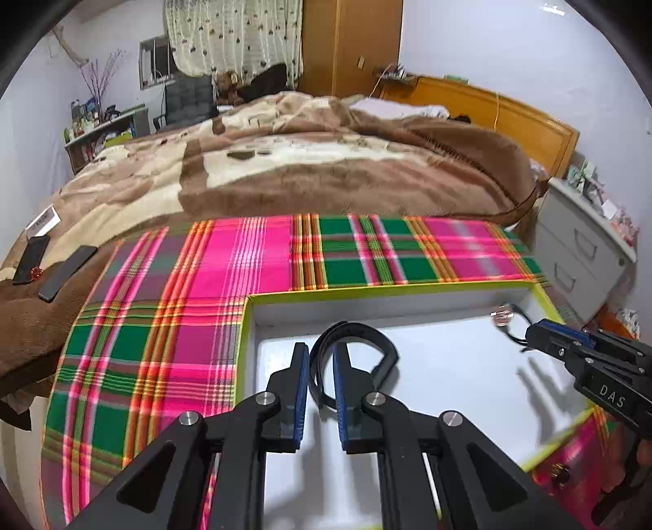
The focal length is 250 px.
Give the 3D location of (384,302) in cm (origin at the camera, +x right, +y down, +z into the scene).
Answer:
(4.7, 1.4, 18.9)

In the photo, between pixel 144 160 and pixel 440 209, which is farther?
pixel 144 160

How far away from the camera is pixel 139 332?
0.567 ft

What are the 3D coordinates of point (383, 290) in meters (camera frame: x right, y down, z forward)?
(0.045, 0.004, 0.182)

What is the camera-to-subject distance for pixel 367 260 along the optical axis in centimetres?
24.9

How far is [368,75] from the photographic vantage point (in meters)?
1.367

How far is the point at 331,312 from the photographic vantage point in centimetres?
18.6

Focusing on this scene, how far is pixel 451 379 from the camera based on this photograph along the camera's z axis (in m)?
0.161

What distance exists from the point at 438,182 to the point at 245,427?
66.1 cm

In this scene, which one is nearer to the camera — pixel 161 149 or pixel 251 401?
pixel 251 401

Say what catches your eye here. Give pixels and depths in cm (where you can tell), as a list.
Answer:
- shallow lime-edged box [408, 290]: 18.5 cm
- black band [353, 353]

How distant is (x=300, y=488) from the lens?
0.109 meters

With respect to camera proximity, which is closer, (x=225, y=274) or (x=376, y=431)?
(x=376, y=431)

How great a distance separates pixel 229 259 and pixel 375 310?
15.2 centimetres

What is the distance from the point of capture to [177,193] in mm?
460

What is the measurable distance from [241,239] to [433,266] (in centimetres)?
21.2

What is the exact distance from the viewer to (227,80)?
1.508m

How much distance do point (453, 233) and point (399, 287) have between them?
0.182m
